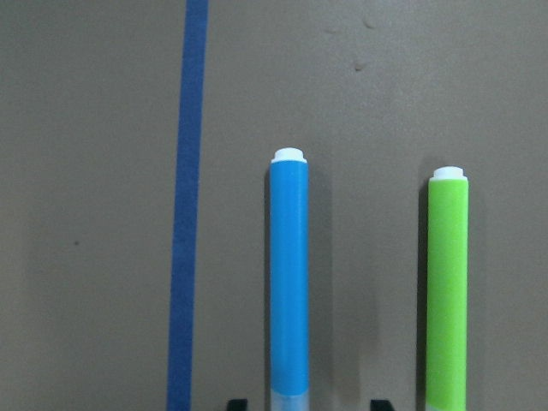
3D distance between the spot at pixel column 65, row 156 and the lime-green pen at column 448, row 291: 6.7 in
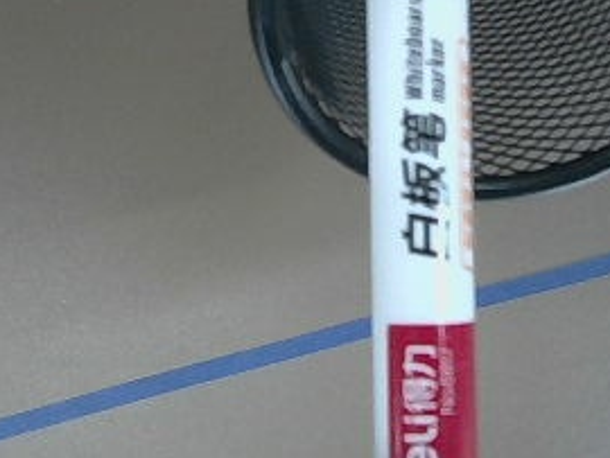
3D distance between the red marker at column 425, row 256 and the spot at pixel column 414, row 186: 0.4 in
